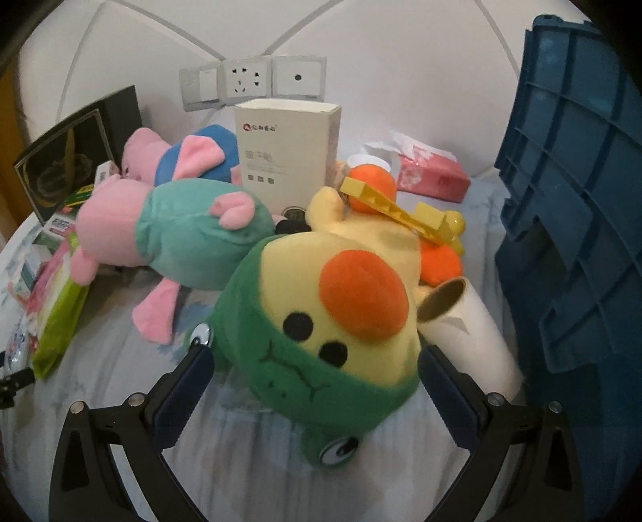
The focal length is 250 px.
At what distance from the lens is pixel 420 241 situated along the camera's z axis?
0.171 m

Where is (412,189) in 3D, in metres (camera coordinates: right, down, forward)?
(0.139, -0.121, 0.322)

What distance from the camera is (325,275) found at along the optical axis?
113mm

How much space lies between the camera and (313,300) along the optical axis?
0.111 meters

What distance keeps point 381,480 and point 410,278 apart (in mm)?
143

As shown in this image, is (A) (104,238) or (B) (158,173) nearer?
(A) (104,238)

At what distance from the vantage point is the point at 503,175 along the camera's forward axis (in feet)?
0.598

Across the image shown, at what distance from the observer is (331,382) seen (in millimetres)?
101

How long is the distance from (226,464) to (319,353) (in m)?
0.115

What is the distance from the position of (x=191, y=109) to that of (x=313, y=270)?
0.428 metres

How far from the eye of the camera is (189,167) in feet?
0.600

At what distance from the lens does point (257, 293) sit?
11.5 centimetres

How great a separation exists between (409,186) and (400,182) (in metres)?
0.015

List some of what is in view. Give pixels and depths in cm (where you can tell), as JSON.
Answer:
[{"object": "yellow plastic clip", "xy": [397, 212], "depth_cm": 15.2}, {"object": "pink tissue box", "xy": [433, 176], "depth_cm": 30.2}, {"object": "blue container", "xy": [573, 224]}, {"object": "white roll", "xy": [469, 321], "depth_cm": 12.1}, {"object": "wall sockets", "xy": [251, 80], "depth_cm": 30.2}, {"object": "white box", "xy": [287, 152], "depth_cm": 16.7}]

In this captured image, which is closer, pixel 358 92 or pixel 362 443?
pixel 362 443

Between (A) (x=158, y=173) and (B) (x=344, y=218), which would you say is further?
(A) (x=158, y=173)

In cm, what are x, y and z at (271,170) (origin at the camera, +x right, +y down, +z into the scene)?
(-3.5, -8.2, 18.1)

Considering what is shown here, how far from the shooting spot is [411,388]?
0.117m
